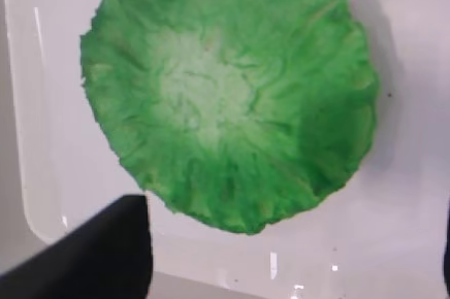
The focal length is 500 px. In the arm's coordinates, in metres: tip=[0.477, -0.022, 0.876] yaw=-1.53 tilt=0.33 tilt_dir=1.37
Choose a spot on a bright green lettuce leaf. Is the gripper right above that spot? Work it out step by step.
Bright green lettuce leaf: at (230, 85)
Going straight down, the gripper lands at: (353, 143)
Offset right in the picture ≈ -0.050 m
Offset up in the picture ≈ 0.017 m
Picture right, in the arm's axes = (cos(yaw), sin(yaw)) = (cos(-1.53), sin(-1.53)) = (0.041, -0.999)
Picture up, in the arm's axes = (-sin(yaw), cos(yaw)) = (0.999, 0.041)
Move = offset right · picture right + offset up · picture up = -0.050 · (0.041, -0.999) + 0.017 · (0.999, 0.041) = (0.015, 0.051) m
Target = tip + move = (0.477, -0.022) + (0.015, 0.051) = (0.492, 0.029) m
Distance to move = √(0.015² + 0.051²) = 0.053 m
Lined up (within 0.02 m)? 0.053 ≥ 0.02, so no
